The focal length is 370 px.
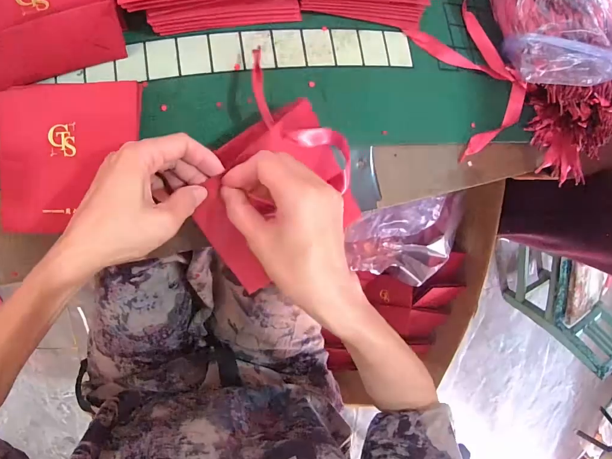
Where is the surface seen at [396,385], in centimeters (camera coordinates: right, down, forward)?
(9.4, 14.5, 32.8)

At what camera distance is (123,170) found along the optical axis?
21.9cm

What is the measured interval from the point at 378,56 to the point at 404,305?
645mm

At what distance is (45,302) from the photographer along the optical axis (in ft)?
0.661

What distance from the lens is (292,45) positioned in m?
0.337

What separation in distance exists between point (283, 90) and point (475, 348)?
1136 millimetres

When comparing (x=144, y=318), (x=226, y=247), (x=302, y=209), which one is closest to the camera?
(x=302, y=209)

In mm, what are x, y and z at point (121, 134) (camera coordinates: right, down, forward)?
(-156, -84, 286)

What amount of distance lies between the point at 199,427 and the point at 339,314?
15.8cm

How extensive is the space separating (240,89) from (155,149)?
13.2 centimetres

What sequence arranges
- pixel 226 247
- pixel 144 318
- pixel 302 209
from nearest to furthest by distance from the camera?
pixel 302 209
pixel 226 247
pixel 144 318

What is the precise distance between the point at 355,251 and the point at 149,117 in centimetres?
56.2

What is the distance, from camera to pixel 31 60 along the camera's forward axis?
0.792 feet

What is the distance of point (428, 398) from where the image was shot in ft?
1.161

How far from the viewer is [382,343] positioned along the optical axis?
30.6 centimetres

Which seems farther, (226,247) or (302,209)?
(226,247)

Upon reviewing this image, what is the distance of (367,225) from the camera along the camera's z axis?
0.762 meters

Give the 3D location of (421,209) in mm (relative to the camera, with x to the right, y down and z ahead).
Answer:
(235, -38, 721)

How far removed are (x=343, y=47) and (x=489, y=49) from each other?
0.192 m

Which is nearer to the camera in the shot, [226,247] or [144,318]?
[226,247]

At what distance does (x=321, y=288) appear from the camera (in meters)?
0.264

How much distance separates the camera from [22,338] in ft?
0.658
